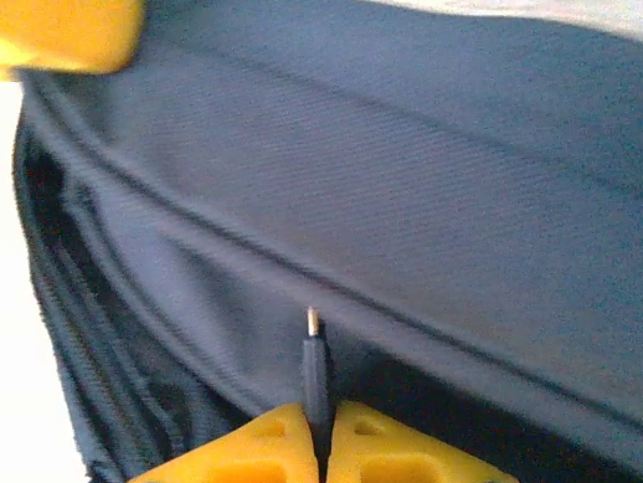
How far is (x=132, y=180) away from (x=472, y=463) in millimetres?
77

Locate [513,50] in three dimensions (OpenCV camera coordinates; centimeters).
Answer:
(3.0, -3.0, 7.8)

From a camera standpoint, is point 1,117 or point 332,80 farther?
point 1,117

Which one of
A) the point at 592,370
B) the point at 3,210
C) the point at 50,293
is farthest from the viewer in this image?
the point at 3,210

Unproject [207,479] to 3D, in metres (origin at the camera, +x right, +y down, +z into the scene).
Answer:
(-0.016, 0.033, 0.066)

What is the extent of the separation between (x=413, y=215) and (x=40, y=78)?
0.252ft

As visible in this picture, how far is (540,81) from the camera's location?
0.249ft

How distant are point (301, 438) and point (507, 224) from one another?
4.7cm

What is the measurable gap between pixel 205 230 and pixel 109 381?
53 millimetres

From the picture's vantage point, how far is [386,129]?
83 mm

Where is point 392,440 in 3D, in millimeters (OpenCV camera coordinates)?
(11, 31, 75)

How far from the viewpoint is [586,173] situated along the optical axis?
0.247 ft

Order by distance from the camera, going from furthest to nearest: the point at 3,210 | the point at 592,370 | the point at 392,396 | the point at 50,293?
the point at 3,210
the point at 50,293
the point at 392,396
the point at 592,370

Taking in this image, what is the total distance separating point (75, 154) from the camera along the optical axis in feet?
0.32

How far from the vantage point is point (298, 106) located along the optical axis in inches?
3.46

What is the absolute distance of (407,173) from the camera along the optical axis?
3.21 inches

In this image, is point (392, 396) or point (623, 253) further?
point (392, 396)

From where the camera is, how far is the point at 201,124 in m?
0.09

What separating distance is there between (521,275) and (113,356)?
0.10 m

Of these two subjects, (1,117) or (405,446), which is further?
(1,117)

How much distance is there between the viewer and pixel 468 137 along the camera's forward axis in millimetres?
80

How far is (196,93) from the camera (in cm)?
9.3
